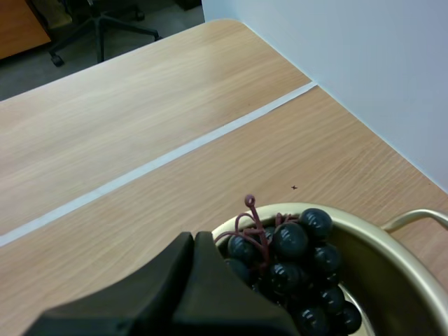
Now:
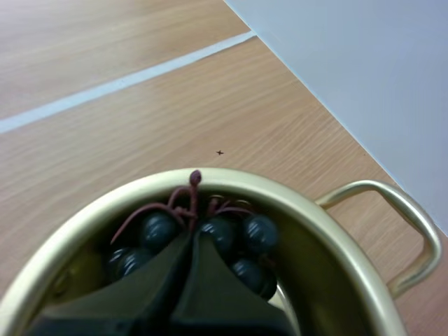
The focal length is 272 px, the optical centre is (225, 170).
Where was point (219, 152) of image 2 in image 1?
[293, 187]
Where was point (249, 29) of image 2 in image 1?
[310, 80]
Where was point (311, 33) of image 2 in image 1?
[367, 82]
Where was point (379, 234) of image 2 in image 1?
out of view
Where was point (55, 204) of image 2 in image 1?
[173, 231]
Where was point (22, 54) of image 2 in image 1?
[141, 121]
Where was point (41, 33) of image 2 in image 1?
[152, 103]
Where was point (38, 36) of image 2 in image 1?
[151, 105]
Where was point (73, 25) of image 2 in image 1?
[173, 94]
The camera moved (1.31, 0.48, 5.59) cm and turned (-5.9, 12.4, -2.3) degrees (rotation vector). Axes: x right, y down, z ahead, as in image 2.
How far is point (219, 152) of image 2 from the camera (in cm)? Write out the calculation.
Match in image 1: (293, 187)
Lens distortion: small
Without the rotation = (293, 187) rotated by (5.9, -12.4, 2.3) degrees = (233, 160)
Shift in x = 233 - 219 = 14 px
Pixels from centre = 233 - 225 = 8 px
Depth = (focal length * move right - pixels from centre * move ahead) / shift = (272 * 1.31 - 8 * 5.59) / 14 = (356.32 - 44.72) / 14 = 311.6 / 14 = 22.3 cm
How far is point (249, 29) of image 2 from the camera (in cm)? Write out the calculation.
Match in image 1: (310, 80)
Lens distortion: small
Without the rotation = (310, 80) rotated by (5.9, -12.4, 2.3) degrees = (255, 55)
Shift in y = 55 - 29 = 26 px
Pixels from centre = 55 - 170 = -115 px
Depth = (focal length * move down - pixels from centre * move ahead) / shift = (272 * 0.48 - (-115) * 5.59) / 26 = (130.56 - (-642.85)) / 26 = 773.41 / 26 = 29.7 cm
